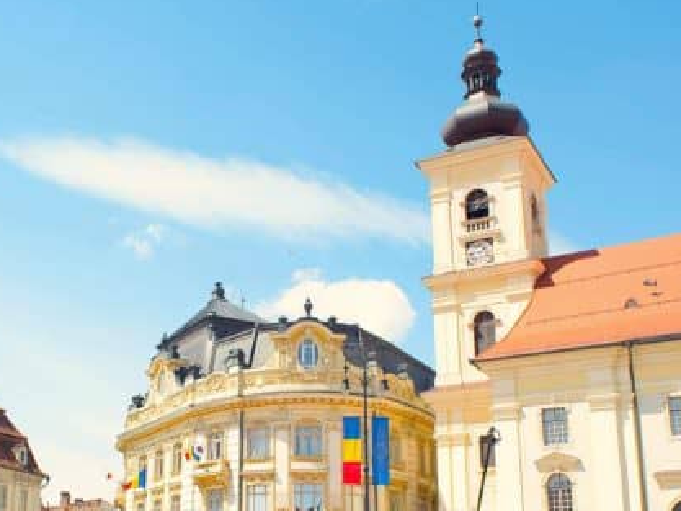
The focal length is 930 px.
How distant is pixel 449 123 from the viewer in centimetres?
4995

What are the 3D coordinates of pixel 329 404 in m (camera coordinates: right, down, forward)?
(-0.67, 7.89, 49.37)

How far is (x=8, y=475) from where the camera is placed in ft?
206

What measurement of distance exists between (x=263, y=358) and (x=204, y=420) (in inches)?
192

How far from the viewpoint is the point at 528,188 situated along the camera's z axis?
157 feet

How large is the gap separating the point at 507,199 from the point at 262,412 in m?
16.7

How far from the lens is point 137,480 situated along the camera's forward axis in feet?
184

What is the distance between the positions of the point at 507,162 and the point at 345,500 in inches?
737

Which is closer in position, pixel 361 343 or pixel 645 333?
pixel 645 333

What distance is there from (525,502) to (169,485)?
2339 centimetres

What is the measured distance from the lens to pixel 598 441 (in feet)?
126

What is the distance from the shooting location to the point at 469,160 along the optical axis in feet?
158

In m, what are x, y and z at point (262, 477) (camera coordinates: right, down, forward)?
(-4.17, 11.75, 48.67)

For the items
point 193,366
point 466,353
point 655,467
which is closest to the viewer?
point 655,467

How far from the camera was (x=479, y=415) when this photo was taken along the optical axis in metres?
43.3

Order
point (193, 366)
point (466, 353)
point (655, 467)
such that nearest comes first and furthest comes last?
point (655, 467)
point (466, 353)
point (193, 366)

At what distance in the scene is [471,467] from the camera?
140 ft

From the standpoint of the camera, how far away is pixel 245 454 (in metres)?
49.5

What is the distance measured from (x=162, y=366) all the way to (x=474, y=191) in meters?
23.3

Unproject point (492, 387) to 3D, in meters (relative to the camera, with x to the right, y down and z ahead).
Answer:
(6.48, 5.80, 41.53)

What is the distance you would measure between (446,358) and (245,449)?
12.2 metres

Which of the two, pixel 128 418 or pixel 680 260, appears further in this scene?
pixel 128 418

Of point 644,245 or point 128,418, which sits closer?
point 644,245
